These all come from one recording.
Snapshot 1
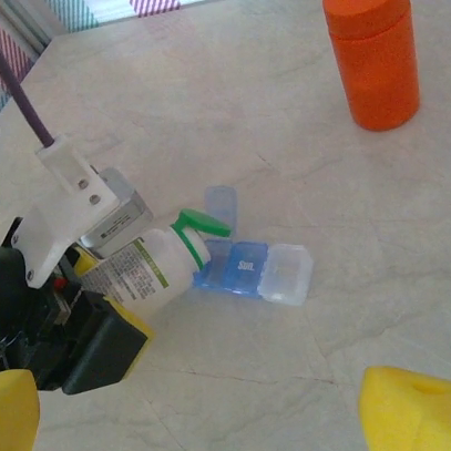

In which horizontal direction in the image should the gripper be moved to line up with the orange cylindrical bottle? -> Right
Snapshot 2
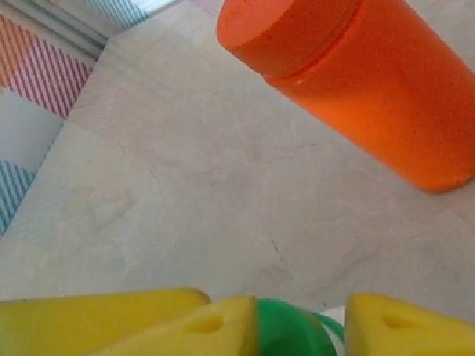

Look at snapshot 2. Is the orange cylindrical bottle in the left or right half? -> Right
